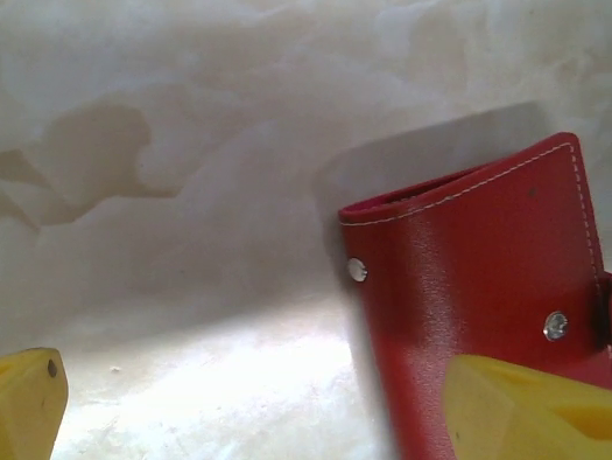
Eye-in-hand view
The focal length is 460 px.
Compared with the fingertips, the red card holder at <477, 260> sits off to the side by 6.0 cm to the right.
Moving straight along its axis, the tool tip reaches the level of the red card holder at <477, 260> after 3.6 cm.
